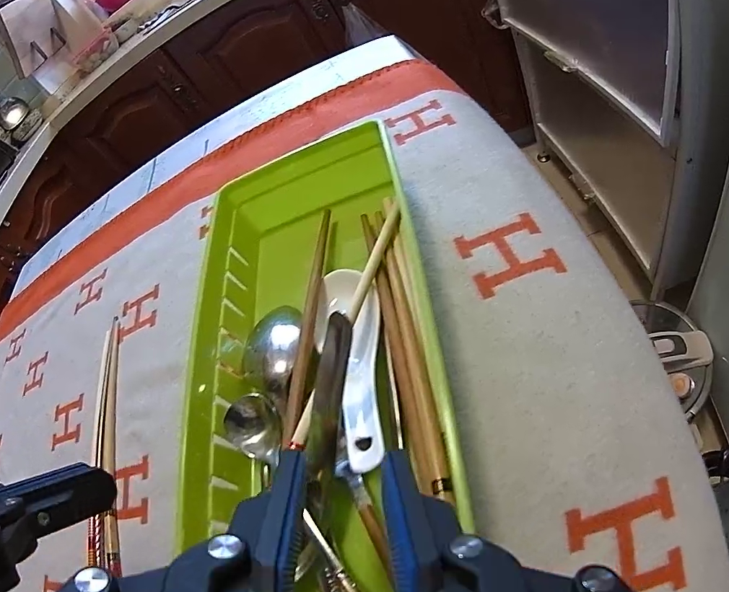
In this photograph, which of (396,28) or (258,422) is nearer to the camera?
(258,422)

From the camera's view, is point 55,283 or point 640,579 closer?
point 640,579

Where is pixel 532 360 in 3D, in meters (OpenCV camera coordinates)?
(0.074, 0.027, 0.184)

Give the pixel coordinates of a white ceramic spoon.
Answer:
[358,347]

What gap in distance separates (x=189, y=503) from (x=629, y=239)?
87.6 centimetres

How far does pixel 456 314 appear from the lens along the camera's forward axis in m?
0.212

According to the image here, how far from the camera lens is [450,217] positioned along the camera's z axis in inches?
9.84

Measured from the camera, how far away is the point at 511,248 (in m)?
0.222

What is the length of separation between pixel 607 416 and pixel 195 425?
179 mm

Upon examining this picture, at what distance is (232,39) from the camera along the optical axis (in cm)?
83.6

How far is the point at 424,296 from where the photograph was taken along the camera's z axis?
16.6 centimetres

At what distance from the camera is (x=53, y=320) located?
1.321ft

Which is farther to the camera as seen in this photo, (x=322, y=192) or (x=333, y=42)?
(x=333, y=42)

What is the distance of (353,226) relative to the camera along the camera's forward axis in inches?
10.81

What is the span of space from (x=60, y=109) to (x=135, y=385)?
39.77 inches

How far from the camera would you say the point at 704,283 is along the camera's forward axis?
0.552 meters

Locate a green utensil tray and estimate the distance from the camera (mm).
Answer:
[304, 191], 287 mm

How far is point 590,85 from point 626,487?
709 millimetres

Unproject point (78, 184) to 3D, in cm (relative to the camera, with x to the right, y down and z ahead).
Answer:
(-69.9, -30.0, 90.5)
